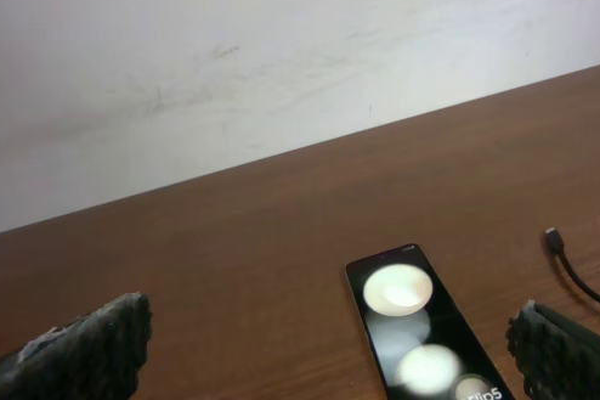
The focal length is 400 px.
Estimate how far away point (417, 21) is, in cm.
56.5
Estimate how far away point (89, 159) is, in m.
0.58
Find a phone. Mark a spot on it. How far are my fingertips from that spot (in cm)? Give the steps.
Where the fingertips would meet: at (335, 321), depth ≈ 9.5 cm
Phone: at (434, 365), depth ≈ 25.9 cm
Forward = object depth - fingertip depth = 25.9 - 9.5 = 16.4 cm
Right of the fingertips ≈ 6.3 cm
Down from the fingertips ≈ 8.7 cm
Total distance = sqrt(forward^2 + right^2 + down^2) = sqrt(16.4^2 + 6.3^2 + 8.7^2) = 19.6 cm
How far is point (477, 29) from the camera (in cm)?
58.5
